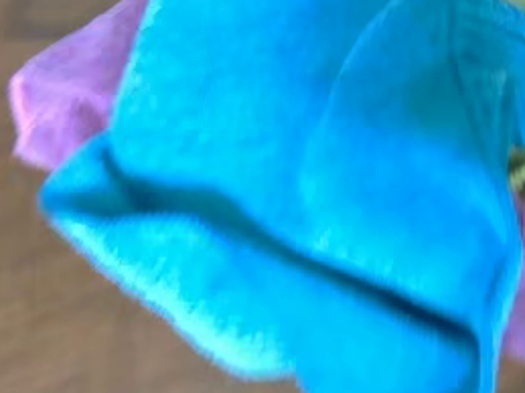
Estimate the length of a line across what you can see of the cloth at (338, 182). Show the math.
Actual size ≈ 16.0 cm
Opposite edges: (124, 77), (519, 272)
Apparent size = √((519 − 124)² + (272 − 77)²) = 441 px
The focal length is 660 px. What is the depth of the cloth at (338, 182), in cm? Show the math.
Depth = focal length × actual size / apparent size = 660 × 16.0 / 441 = 23.9 cm
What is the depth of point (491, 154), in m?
0.218
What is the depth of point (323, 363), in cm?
21.5
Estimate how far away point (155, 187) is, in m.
0.238
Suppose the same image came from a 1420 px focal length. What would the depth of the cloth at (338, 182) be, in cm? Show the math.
Depth = focal length × actual size / apparent size = 1420 × 16.0 / 441 = 51.5 cm
